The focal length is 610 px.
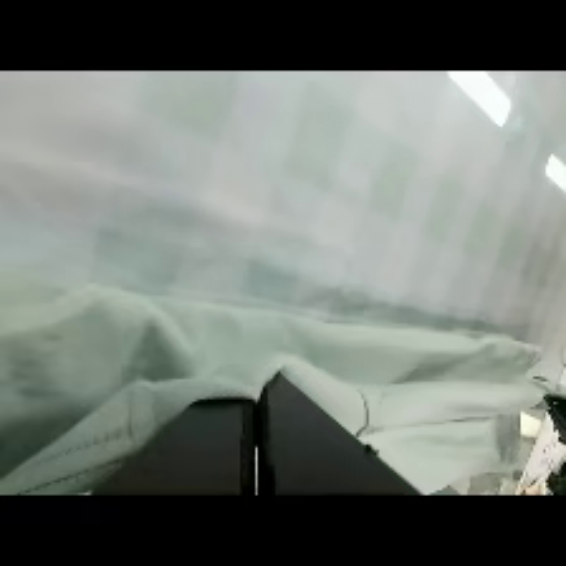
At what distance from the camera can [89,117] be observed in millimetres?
188

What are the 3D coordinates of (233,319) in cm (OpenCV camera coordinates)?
(-1.3, 1.2, 26.6)

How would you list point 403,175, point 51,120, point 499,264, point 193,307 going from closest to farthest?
point 51,120
point 193,307
point 403,175
point 499,264

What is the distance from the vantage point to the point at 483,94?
1.247 feet

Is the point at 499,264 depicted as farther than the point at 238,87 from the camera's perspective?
Yes

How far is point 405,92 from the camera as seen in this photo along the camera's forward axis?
31.4cm

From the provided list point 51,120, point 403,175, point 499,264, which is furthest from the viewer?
point 499,264

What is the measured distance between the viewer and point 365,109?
293mm

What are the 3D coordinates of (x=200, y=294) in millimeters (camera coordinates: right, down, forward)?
(-26, 1, 251)

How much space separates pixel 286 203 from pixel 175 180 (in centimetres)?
6.7

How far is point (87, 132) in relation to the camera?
0.189m

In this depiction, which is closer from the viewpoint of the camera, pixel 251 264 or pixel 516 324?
pixel 251 264

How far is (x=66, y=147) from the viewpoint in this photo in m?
0.186

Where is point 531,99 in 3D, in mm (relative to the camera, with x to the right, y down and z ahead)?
(194, -140, 440)

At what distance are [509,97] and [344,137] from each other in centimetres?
18.5

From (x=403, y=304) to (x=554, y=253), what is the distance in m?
0.304

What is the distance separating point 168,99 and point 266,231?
0.081 meters

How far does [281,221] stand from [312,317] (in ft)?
0.217

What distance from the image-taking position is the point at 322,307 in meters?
0.324

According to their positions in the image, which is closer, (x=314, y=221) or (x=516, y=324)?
(x=314, y=221)

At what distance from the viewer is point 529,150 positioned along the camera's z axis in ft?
1.546

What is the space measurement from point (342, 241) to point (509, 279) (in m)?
0.285

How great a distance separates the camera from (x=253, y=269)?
27.1cm
